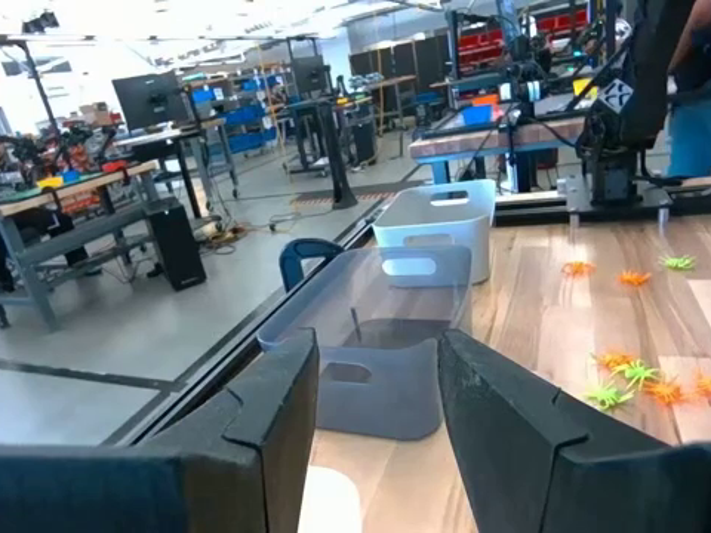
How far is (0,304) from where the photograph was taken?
10.492ft

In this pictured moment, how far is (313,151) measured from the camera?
563.1cm

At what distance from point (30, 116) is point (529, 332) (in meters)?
4.357

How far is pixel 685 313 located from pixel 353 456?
0.326 meters

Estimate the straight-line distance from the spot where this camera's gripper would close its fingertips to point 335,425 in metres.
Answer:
0.279

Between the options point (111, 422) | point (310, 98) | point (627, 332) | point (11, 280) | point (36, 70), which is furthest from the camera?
point (310, 98)

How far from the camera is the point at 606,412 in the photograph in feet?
1.115

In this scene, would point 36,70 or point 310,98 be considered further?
point 310,98

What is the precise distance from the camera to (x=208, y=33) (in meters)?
4.764

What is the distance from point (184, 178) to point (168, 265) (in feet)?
4.151

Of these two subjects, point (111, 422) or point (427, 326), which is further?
point (111, 422)

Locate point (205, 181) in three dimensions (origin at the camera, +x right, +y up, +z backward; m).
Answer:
(-1.443, 0.814, -4.555)

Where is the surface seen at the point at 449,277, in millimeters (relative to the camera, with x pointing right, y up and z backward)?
(109, -13, -564)

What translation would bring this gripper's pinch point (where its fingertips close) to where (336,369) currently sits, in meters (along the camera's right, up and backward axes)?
(-0.020, -0.055, -0.241)

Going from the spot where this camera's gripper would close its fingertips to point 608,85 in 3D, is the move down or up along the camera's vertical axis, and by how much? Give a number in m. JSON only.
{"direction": "up", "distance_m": 0.257}

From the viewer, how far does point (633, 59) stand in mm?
583

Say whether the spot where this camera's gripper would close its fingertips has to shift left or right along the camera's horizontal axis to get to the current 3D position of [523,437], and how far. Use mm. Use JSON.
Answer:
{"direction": "right", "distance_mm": 18}

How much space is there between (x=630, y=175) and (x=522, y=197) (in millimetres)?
170

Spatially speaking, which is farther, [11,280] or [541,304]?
[11,280]

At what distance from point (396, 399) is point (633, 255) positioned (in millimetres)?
389

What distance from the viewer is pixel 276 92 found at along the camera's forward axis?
512.9 centimetres

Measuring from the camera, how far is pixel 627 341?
1.350ft

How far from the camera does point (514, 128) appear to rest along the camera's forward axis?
63.84 inches

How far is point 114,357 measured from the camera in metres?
2.552

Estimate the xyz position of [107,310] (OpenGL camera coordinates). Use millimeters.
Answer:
(-1727, -305, -3264)

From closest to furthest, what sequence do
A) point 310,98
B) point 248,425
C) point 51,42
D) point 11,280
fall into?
point 248,425 → point 11,280 → point 51,42 → point 310,98

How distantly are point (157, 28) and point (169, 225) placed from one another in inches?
95.65
